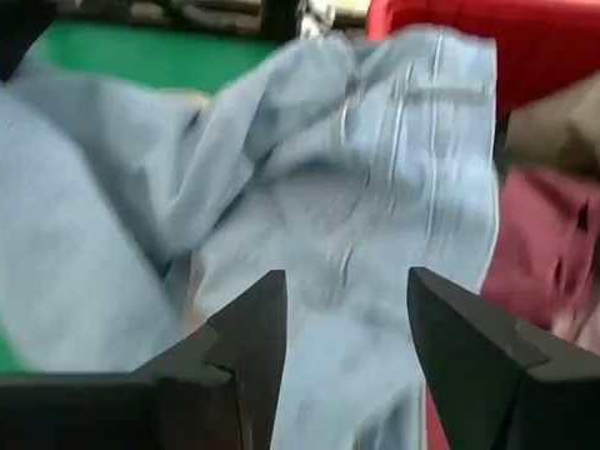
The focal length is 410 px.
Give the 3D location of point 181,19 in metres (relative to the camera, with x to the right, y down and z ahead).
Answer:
(-0.188, -0.327, 0.645)

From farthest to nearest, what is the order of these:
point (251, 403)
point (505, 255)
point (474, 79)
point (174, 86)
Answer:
point (174, 86) > point (505, 255) > point (474, 79) > point (251, 403)

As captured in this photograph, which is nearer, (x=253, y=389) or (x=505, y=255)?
(x=253, y=389)

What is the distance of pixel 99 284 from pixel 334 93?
212 mm

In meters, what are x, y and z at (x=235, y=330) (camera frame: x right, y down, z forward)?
(-0.011, 0.018, 0.070)

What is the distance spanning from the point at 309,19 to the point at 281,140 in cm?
39.8

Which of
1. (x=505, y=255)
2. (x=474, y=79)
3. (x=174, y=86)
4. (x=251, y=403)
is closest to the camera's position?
(x=251, y=403)

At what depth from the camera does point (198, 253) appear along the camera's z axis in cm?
33.8

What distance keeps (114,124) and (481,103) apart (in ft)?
0.895

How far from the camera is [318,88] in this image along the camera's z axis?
0.960 ft

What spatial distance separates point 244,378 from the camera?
2.54 inches

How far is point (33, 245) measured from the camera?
0.281 meters

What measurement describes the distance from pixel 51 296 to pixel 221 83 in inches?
17.01

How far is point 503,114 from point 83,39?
0.631 m

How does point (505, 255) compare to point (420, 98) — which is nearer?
point (420, 98)

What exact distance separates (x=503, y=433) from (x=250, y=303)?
0.161 feet

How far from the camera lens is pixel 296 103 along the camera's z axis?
0.295 metres

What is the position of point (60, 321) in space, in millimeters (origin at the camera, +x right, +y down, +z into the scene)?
(-164, 66, 277)

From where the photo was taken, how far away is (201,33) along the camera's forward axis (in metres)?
0.657

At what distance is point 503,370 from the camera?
6.2 cm

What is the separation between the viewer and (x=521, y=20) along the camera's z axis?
1.377 ft

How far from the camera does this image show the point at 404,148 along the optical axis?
10.73 inches
